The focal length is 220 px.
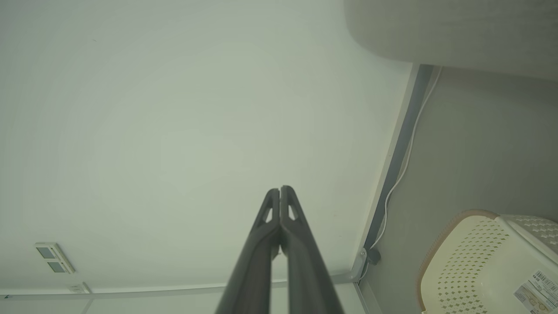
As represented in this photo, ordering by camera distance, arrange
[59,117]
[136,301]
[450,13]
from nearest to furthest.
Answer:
[450,13], [59,117], [136,301]

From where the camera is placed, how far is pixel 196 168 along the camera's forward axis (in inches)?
27.32

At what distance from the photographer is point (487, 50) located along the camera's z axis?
6.60 inches

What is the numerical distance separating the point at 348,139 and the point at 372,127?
0.085 meters

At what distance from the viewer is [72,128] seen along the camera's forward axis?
0.590 m

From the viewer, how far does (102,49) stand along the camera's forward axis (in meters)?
0.505

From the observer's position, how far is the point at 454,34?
182 millimetres

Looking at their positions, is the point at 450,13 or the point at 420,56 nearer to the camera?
the point at 450,13

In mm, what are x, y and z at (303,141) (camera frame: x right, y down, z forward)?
(79, -105, 684)

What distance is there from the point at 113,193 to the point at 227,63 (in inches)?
22.46

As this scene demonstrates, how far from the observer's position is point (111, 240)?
80.2 cm

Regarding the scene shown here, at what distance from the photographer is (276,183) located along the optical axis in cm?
75.2

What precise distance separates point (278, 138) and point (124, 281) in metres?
0.932

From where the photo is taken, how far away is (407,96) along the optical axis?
639 millimetres

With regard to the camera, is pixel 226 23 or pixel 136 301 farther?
pixel 136 301

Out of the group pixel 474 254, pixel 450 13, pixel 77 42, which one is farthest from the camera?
pixel 77 42

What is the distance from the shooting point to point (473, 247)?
0.421 metres

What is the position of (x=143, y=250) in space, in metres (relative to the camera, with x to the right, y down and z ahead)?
(-0.539, 0.308, 0.847)

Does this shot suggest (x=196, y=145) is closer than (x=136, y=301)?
Yes

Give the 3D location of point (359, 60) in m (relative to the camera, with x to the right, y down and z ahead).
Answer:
(0.223, -0.312, 0.584)

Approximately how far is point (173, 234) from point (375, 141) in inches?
31.95

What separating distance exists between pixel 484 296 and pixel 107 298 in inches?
53.30

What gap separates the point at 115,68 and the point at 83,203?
48.2cm
